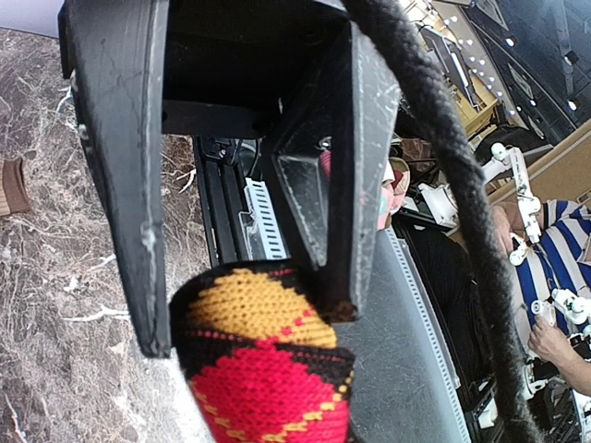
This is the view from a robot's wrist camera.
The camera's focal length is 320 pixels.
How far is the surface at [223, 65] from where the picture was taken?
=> 8.7 centimeters.
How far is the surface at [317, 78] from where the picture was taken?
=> 9.0 centimeters.
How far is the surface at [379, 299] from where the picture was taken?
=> 56.0 centimeters.
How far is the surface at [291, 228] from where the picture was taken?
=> 10.0 centimeters.
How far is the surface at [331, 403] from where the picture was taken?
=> 5.5 centimeters.
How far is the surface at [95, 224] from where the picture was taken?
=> 31.4 centimeters.
